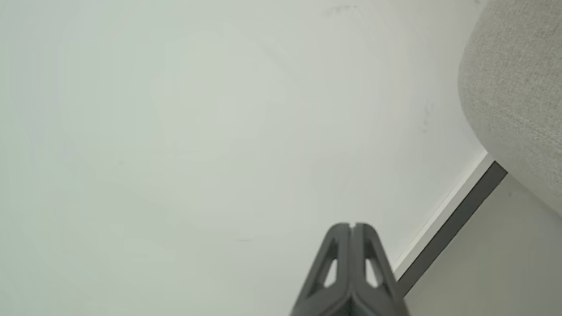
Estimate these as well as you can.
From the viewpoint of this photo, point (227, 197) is 0.728 metres away.
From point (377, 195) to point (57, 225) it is 0.572 metres.
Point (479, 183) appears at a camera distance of 0.701 metres.
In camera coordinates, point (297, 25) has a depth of 0.625 metres.
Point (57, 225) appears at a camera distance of 0.754 metres.
